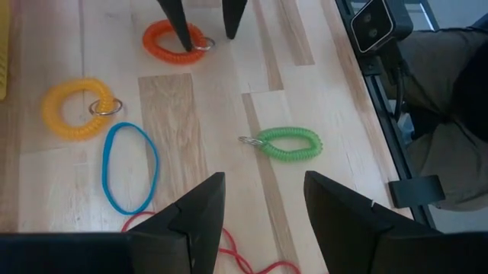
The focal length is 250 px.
If the jaws kept going straight ahead, would they pass within 20 mm of the green coil at pixel (x=302, y=154)?
no

If the jaws kept going straight ahead, would they pass within 50 mm of the orange coil at pixel (x=160, y=29)?
no

How far forward is the yellow-orange coil at pixel (x=75, y=133), measured from the fingertips along where the gripper points?
About 82 mm.

How far forward until the jaws are level with the orange coil at pixel (x=160, y=29)?
155 mm from the fingertips.

In the approach direction, what's the distance between the fingertips and the green coil at pixel (x=302, y=154)?
That'd be 107 mm.

In which direction and by how much should the end effector translate sideways to align with the yellow-orange coil at pixel (x=75, y=133)?
About 142 mm left.

